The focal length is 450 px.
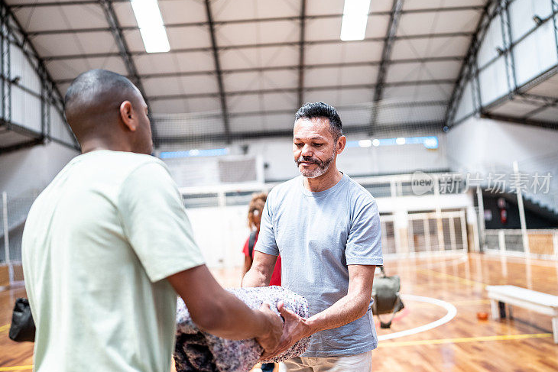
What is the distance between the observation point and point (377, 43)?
60.3ft

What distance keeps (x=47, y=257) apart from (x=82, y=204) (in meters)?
0.15

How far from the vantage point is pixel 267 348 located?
120 centimetres

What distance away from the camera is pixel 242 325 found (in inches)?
41.0

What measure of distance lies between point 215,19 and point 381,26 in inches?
255

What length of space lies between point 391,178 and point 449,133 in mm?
5333

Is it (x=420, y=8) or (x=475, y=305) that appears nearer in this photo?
(x=475, y=305)

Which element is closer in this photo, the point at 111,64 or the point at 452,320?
the point at 452,320

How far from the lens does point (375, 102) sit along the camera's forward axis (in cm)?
2082

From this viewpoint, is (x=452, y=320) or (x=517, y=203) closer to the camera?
(x=452, y=320)

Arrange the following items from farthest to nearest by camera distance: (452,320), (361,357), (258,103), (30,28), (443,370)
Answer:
(258,103), (30,28), (452,320), (443,370), (361,357)

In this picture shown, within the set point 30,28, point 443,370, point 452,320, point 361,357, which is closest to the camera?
point 361,357

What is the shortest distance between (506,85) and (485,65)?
164 centimetres

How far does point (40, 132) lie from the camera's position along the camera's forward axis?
17904mm

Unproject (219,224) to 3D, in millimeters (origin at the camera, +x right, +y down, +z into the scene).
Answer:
(-2436, 1571, 18508)

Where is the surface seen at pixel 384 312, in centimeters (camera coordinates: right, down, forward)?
(97, 116, 415)

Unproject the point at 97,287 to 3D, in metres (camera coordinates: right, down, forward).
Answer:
(-0.36, 0.20, 0.90)

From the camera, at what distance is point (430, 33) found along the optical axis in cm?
1819

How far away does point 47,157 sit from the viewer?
18147mm

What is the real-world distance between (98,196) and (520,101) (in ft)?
64.3

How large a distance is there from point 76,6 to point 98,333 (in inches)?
708

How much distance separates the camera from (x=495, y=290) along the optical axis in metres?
6.16

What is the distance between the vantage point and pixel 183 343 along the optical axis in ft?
3.62
